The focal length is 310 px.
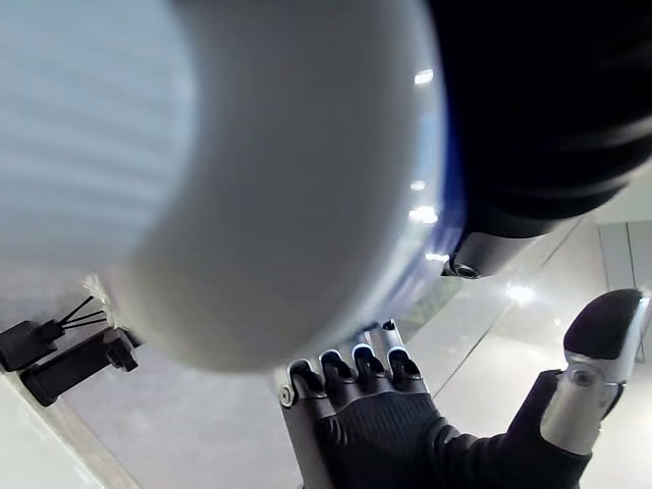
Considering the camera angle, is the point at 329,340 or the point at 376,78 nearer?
the point at 376,78

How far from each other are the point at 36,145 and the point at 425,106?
66 millimetres

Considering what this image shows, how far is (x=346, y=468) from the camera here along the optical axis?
91mm

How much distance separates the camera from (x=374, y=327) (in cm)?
13.2

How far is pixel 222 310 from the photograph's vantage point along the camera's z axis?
72 mm

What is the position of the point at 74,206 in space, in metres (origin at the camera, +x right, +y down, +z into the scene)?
(-0.050, -0.009, 0.059)

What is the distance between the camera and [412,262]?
2.92 inches

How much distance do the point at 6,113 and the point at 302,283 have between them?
0.181ft

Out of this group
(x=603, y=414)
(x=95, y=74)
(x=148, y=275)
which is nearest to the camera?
(x=95, y=74)

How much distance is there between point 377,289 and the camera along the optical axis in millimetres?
72

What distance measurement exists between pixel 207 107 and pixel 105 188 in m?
0.025

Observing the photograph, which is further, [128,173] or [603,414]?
[603,414]

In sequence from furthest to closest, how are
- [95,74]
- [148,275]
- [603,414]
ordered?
[603,414] > [148,275] > [95,74]

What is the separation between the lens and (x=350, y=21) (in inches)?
1.93

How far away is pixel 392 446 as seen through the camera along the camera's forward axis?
0.301 ft

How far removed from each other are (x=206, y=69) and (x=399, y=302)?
69mm

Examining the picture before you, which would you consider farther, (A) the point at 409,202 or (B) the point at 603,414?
(B) the point at 603,414

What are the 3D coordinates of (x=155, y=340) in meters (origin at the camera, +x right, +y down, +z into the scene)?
(-0.047, 0.023, 0.081)

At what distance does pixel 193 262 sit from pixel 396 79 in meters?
0.054

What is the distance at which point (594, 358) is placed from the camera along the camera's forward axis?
131 millimetres

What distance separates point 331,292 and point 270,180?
27 mm

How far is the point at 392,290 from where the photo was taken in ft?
0.255

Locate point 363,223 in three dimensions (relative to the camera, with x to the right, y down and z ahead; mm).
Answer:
(6, -6, 61)
